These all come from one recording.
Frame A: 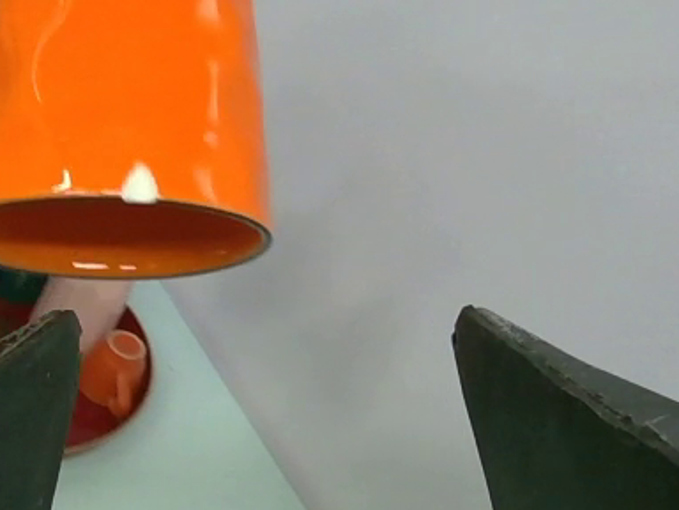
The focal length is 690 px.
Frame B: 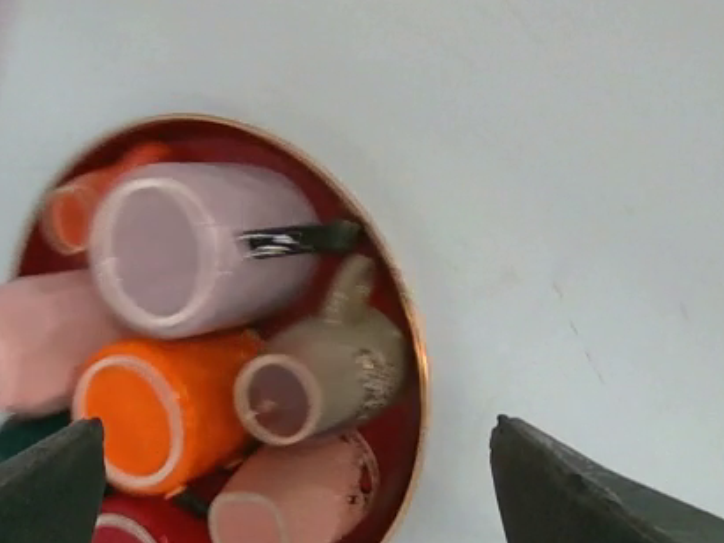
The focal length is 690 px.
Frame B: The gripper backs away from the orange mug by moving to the right.
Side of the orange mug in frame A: left.
